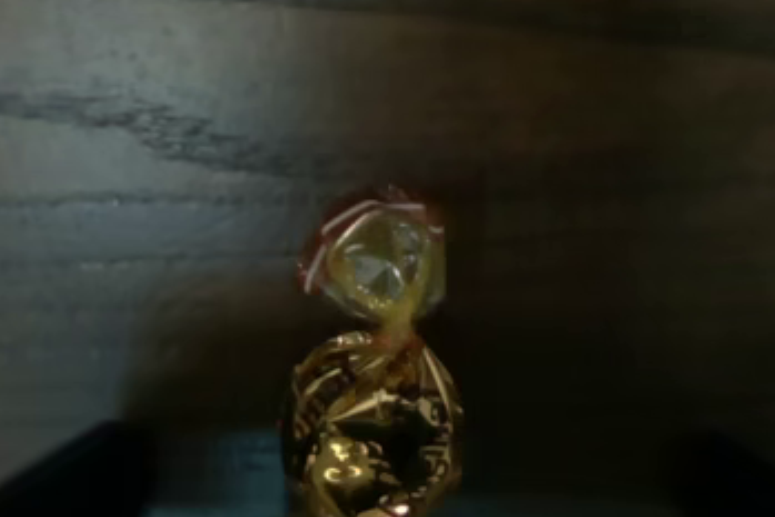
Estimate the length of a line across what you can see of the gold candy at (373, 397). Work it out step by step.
True size ≈ 2.0 cm
Edges: (286, 388), (461, 407)
Size in the image = √((461 − 286)² + (407 − 388)²) = 176 px
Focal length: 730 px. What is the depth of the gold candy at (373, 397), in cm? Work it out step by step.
Distance from the camera = focal length × true size ÷ size in the image = 730 × 2.0 ÷ 176 = 8.3 cm
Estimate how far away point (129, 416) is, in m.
0.096
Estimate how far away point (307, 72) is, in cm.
8.7
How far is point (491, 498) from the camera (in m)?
0.073
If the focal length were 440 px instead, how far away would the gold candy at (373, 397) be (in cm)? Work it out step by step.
Distance from the camera = focal length × true size ÷ size in the image = 440 × 2.0 ÷ 176 = 5.0 cm
